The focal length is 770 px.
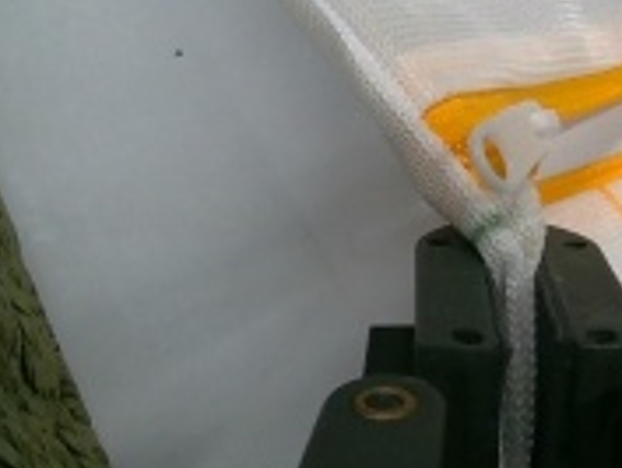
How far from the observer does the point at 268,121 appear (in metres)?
0.151

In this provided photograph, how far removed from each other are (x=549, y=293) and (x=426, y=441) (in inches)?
1.16

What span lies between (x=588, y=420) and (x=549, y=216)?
60mm

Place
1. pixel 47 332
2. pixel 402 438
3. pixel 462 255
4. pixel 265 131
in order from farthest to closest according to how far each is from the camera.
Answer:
pixel 265 131, pixel 47 332, pixel 462 255, pixel 402 438

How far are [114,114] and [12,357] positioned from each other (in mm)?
63

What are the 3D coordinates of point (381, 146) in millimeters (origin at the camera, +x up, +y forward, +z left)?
(17, 146, -14)

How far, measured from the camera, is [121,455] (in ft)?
0.411

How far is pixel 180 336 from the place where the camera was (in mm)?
133

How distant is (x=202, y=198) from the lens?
14.4 cm

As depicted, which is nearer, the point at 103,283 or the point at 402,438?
the point at 402,438

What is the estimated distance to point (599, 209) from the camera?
5.15 inches

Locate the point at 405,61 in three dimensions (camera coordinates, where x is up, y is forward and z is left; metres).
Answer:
(0.029, 0.132, -0.017)

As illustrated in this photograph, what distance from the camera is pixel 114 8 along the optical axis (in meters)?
0.163

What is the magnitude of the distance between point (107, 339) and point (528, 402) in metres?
0.076

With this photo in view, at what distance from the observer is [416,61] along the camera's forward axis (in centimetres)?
13.3

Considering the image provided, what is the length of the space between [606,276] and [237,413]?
0.066m

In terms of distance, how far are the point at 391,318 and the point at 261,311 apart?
2.2 centimetres

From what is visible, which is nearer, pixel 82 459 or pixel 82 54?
pixel 82 459

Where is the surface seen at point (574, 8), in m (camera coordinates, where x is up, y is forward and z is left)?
(0.047, 0.156, -0.055)

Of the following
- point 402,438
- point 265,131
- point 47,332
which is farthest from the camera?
point 265,131

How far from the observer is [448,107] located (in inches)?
4.74

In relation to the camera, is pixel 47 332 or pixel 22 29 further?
pixel 22 29

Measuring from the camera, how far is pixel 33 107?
6.05 inches
